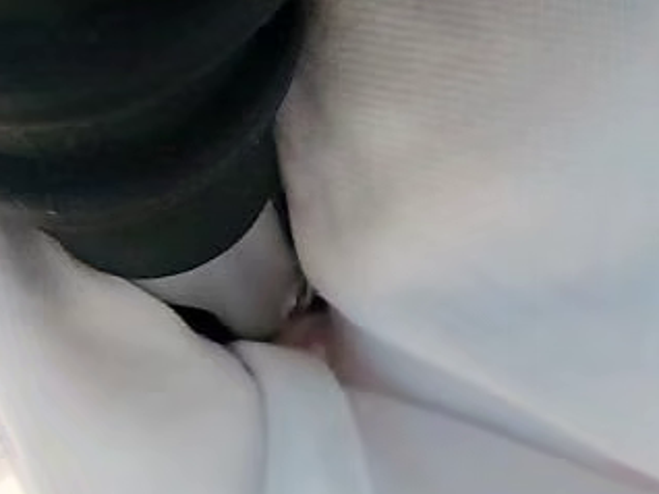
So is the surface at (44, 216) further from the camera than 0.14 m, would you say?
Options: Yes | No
No

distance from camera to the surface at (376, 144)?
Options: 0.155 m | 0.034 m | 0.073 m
0.073 m

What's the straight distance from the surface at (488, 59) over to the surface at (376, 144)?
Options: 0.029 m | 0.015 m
0.015 m

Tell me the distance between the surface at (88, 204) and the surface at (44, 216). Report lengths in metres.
0.006 m.

